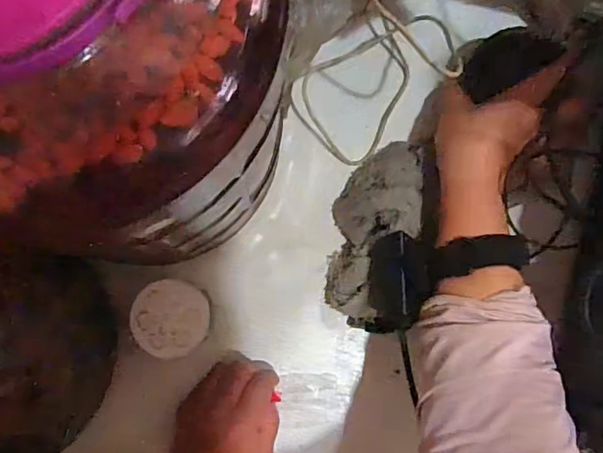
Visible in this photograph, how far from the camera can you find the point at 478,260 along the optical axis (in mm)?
384

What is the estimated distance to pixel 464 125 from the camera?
41.0cm

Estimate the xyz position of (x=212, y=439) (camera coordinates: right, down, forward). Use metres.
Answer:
(-0.068, 0.163, 0.390)

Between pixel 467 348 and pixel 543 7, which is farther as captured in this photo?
pixel 543 7

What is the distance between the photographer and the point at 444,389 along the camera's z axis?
33.9 centimetres

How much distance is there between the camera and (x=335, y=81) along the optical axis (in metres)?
0.481

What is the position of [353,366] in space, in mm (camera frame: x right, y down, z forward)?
(45, 123, 455)

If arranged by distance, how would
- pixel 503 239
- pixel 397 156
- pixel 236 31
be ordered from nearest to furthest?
1. pixel 236 31
2. pixel 503 239
3. pixel 397 156

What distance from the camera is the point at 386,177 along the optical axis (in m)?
0.452

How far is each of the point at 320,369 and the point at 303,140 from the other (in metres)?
0.206

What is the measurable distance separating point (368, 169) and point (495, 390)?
21.5 cm

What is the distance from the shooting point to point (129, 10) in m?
0.172

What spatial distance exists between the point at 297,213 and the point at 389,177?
88 mm

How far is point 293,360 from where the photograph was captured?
454mm

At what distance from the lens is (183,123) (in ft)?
0.646

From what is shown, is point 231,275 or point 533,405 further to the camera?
point 231,275

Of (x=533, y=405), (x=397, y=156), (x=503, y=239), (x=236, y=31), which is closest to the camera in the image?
(x=236, y=31)

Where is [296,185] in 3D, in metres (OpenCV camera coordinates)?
(-0.005, -0.037, 0.474)

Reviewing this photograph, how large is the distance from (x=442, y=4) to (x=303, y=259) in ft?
0.903

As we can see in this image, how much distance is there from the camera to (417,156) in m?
0.451

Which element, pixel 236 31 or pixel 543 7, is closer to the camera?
pixel 236 31

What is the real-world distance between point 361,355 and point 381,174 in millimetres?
160

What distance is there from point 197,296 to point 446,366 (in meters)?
0.200
